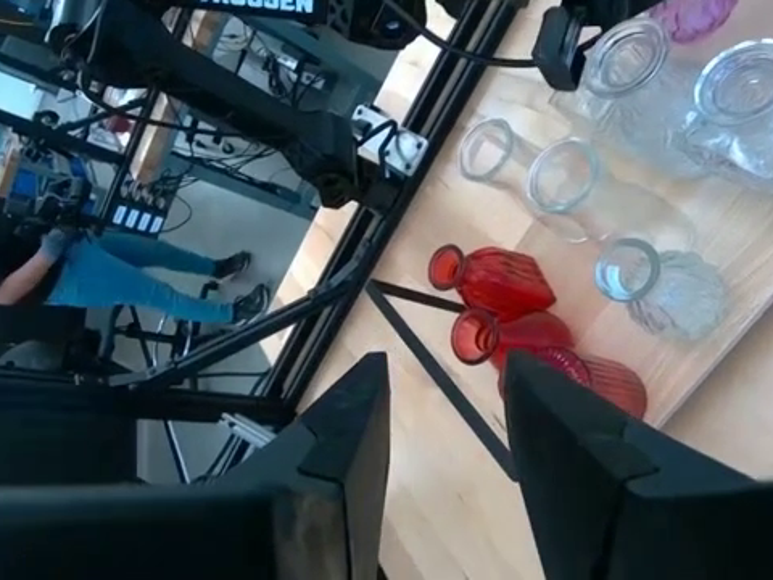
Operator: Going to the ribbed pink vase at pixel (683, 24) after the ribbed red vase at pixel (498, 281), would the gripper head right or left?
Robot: right
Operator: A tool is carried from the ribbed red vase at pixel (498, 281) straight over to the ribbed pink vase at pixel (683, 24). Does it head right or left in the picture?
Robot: right
